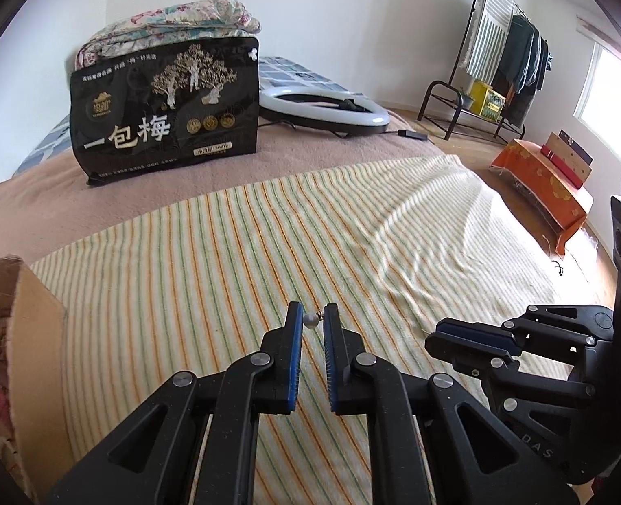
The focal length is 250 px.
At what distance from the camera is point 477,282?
0.203m

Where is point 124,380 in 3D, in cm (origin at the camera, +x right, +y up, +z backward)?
(-11.6, -8.1, -10.9)

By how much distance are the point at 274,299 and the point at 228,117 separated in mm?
209

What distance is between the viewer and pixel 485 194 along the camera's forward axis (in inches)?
12.38

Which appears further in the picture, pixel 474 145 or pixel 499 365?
pixel 474 145

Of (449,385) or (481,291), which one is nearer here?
(449,385)

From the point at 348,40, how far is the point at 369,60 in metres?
0.232

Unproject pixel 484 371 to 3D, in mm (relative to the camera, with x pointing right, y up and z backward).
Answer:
(91, -63, -97)

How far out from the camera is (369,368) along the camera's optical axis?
0.075m

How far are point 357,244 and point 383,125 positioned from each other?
0.917ft

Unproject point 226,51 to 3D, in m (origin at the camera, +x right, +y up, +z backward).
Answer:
(-0.094, 0.221, -0.199)

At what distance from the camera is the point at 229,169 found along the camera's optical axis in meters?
0.262

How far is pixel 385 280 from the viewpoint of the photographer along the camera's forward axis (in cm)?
19.0

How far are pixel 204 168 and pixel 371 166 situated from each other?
20.2 cm

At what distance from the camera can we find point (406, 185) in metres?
0.284

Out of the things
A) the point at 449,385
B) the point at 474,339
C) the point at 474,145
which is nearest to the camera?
the point at 449,385

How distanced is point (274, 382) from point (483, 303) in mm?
207

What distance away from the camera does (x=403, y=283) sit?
191 mm

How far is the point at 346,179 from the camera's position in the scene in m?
0.271

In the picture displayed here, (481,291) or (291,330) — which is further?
(481,291)

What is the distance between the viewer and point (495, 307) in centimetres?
18.8

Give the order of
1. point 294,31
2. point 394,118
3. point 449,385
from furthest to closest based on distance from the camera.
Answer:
point 294,31 > point 394,118 > point 449,385

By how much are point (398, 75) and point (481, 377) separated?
6.746 ft
